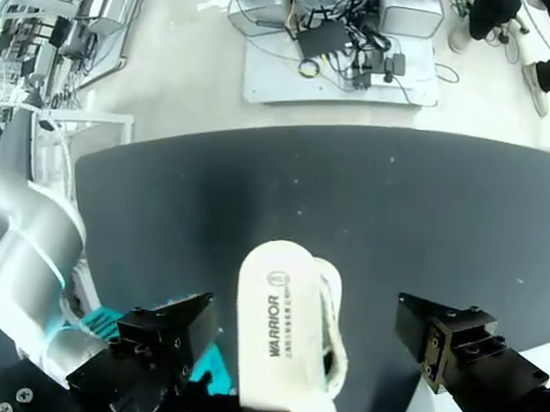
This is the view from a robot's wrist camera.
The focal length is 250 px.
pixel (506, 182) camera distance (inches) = 9.1
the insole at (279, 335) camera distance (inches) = 6.9
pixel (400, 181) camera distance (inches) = 11.0
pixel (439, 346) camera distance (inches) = 2.3
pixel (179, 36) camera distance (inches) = 44.4
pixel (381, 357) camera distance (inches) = 12.9
